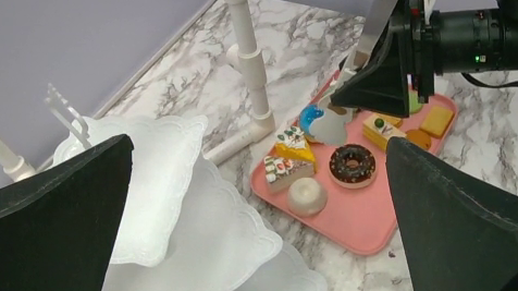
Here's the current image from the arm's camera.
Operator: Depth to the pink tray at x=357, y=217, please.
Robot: 59 cm.
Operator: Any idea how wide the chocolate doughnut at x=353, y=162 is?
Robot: 7 cm.
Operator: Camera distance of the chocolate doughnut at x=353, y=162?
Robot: 62 cm.
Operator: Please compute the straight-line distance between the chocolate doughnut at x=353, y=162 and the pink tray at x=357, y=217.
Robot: 8 cm.
